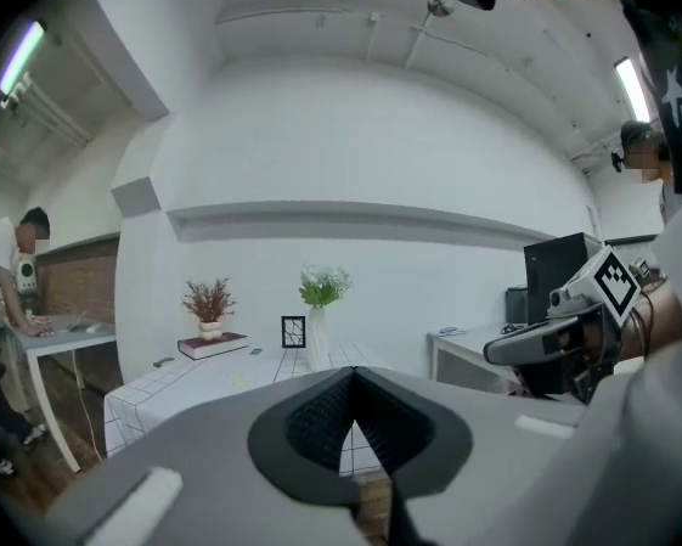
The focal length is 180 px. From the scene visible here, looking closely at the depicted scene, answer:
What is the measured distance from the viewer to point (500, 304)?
1.191m

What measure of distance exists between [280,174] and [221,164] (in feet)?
1.238

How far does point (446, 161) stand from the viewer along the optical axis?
108.1 centimetres

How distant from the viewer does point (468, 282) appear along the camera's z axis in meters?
1.170

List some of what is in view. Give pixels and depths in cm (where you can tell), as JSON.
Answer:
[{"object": "checked table", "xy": [214, 380], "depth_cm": 52.1}, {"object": "tall white vase", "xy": [319, 338], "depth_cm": 60.3}, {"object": "person", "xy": [12, 294]}]

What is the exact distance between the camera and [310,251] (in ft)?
3.486

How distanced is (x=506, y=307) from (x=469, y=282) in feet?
1.559

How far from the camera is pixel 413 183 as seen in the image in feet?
3.338

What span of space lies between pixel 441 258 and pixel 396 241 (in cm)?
35.7

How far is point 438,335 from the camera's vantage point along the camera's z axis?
41.72 inches

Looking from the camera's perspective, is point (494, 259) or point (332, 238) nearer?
point (332, 238)

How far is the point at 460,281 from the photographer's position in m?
1.162

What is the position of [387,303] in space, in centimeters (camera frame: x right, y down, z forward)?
(28.0, 18.5, 108.0)

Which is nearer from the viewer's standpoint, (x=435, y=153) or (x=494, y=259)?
(x=435, y=153)

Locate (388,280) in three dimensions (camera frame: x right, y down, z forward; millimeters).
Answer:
(290, 44, 1098)

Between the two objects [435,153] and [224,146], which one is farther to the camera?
[435,153]

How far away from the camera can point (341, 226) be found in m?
1.102

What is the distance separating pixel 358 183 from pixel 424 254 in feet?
2.066
